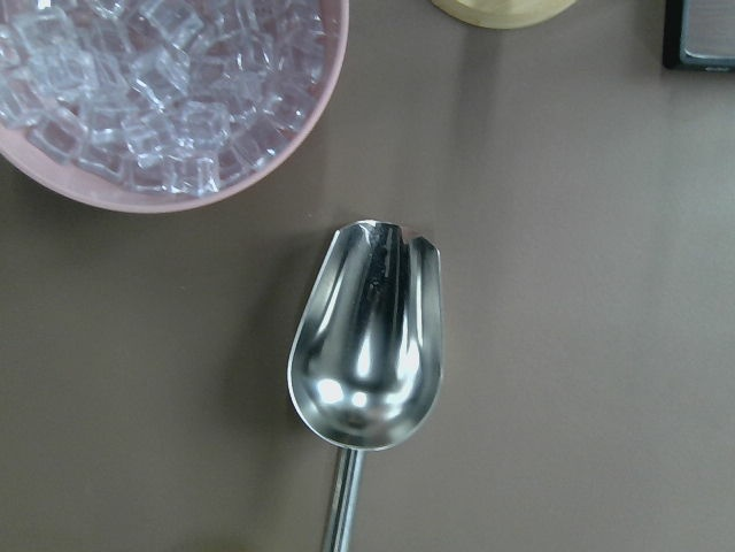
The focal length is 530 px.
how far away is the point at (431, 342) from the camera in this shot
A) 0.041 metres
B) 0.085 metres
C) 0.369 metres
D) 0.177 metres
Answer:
C
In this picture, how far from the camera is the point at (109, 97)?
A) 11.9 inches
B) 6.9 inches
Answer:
A
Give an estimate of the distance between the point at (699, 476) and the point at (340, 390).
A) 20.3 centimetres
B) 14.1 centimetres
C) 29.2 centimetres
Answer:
C
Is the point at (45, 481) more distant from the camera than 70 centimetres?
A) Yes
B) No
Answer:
B
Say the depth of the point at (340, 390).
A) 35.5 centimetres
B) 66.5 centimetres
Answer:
A
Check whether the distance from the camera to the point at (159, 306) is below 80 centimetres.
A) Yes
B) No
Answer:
A
